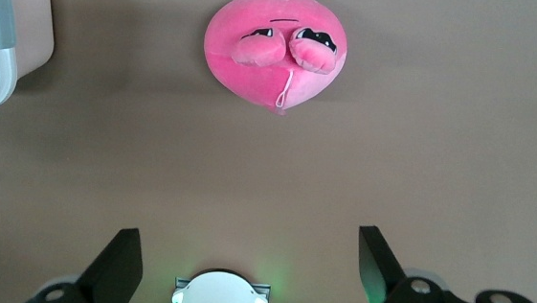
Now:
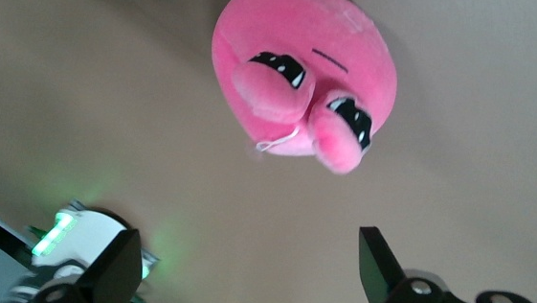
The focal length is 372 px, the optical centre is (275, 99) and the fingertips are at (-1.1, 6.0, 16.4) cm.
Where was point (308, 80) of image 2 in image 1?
[276, 30]
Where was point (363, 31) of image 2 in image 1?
out of view
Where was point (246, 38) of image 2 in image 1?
[227, 43]
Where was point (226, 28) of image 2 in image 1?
[212, 47]
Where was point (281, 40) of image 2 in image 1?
[249, 28]
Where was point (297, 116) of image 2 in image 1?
[282, 51]
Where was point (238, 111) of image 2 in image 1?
[251, 93]
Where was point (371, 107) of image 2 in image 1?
[325, 30]
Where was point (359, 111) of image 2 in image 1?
[317, 33]
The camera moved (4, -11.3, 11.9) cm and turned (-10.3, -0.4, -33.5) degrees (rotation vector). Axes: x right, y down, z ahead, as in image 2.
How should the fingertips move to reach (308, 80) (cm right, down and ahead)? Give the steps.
Same point in image 1: (276, 30)
Lens distortion: small
With the camera's turn undone = (276, 30) rotated by (10.3, 0.4, 33.5) degrees = (338, -25)
Parallax in y = -25 - 80 = -105 px
Pixels from centre = -25 - 99 = -124 px
Depth = (focal length × move down - pixels from centre × move ahead) / parallax = (372 × (-11.3) - (-124) × 11.9) / (-105) = (-4203.6 - (-1475.6)) / (-105) = -2728 / (-105) = 26.0 cm
Right of the camera = (x - centre x) × depth / focal length = (308 - 275) × 26.0 / 372 = 2.3 cm
Down from the camera = (y - centre y) × depth / focal length = (80 - 99) × 26.0 / 372 = -1.3 cm
Offset = (right, down, depth) - fingertips = (2.3, -1.3, 26.0) - (-1.1, 6.0, 16.4) = (3.4, -7.3, 9.6) cm
Between the fingers? no
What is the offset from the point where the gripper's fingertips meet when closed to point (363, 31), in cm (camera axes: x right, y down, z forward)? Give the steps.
Same point in image 1: out of view, so can't triangulate
Depth by eye ≈ 32.4 cm
Right of the camera = (x - centre x) × depth / focal length = (363 - 275) × 32.4 / 372 = 7.7 cm
Down from the camera = (y - centre y) × depth / focal length = (31 - 99) × 32.4 / 372 = -5.9 cm
Offset = (right, down, depth) - fingertips = (7.7, -5.9, 32.4) - (-1.1, 6.0, 16.4) = (8.8, -11.9, 16.0) cm
Between the fingers? no
